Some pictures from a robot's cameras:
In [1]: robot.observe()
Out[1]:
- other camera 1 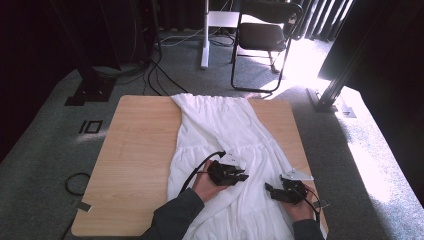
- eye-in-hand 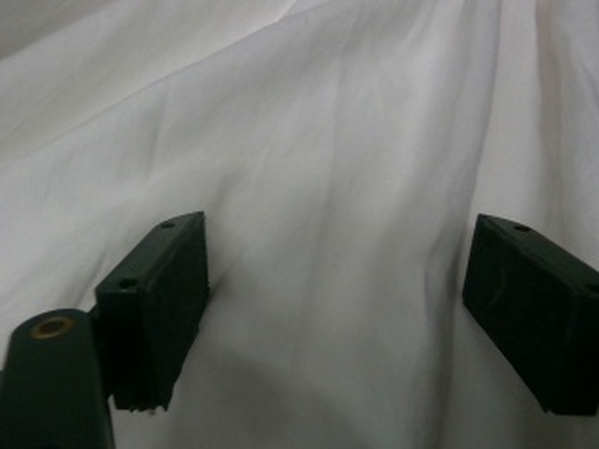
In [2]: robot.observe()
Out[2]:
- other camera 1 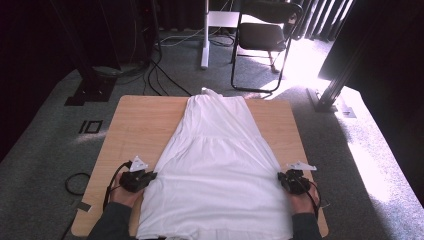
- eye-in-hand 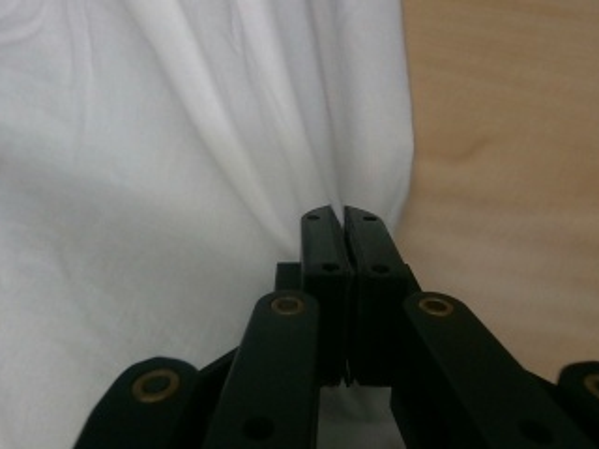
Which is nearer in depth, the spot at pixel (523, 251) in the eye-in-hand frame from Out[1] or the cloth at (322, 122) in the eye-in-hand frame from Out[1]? The spot at pixel (523, 251) in the eye-in-hand frame from Out[1] sits closer.
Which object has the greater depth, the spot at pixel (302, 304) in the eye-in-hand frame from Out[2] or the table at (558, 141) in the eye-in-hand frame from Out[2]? The table at (558, 141) in the eye-in-hand frame from Out[2], by depth.
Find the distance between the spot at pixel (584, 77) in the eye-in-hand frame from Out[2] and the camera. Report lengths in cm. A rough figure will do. Estimated at 14 cm.
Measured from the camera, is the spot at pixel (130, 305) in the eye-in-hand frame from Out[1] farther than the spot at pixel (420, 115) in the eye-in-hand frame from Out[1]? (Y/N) N
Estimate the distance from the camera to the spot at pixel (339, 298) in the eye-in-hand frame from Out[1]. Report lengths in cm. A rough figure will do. Looks like 11 cm.
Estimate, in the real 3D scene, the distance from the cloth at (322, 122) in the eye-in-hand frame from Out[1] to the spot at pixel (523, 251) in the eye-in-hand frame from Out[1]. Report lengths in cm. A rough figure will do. Around 9 cm, point to point.
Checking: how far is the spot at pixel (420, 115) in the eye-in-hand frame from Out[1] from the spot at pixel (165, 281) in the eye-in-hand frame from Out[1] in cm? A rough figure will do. roughly 12 cm
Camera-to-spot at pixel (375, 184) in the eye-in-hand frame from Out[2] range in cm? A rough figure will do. 13 cm, roughly.
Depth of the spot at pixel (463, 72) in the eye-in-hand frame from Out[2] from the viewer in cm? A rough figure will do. Approximately 15 cm.
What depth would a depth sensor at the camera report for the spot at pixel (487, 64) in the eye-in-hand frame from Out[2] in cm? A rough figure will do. Maybe 15 cm.
